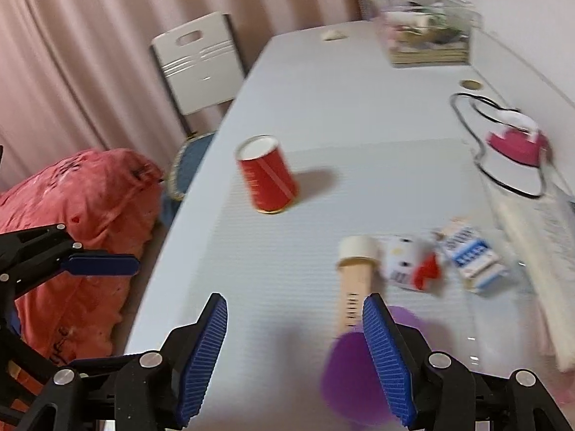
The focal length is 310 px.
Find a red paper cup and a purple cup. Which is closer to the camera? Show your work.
Red paper cup: pixel (267, 175), depth ≈ 36.0 cm
Purple cup: pixel (344, 379), depth ≈ 20.0 cm
Comparison: 20.0 < 36.0
Answer: purple cup
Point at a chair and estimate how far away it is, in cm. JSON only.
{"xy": [197, 66], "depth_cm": 109.1}
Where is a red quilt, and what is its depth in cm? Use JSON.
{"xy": [77, 210], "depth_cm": 102.4}
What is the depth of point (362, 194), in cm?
37.4
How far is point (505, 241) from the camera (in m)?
0.27
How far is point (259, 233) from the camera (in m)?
0.38
